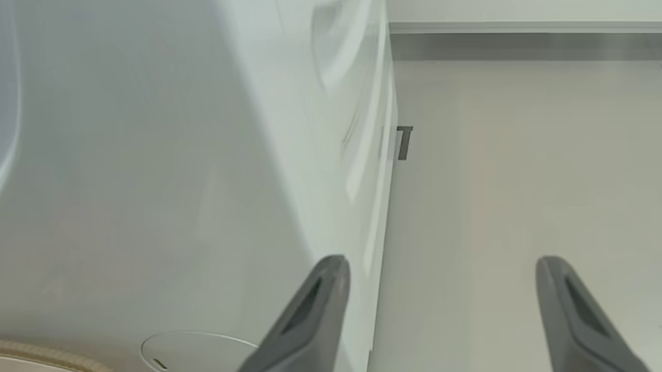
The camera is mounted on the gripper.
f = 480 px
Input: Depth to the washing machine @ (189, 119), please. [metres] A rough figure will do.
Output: About 0.23 metres from the camera.
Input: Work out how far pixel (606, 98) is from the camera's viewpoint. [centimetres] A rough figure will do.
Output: Estimated at 72 centimetres.
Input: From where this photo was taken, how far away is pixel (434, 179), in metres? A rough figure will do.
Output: I'd say 0.64 metres.
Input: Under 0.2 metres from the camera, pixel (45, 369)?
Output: no
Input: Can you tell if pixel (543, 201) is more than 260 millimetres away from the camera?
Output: yes
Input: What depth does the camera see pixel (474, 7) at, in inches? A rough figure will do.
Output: Looks like 31 inches.
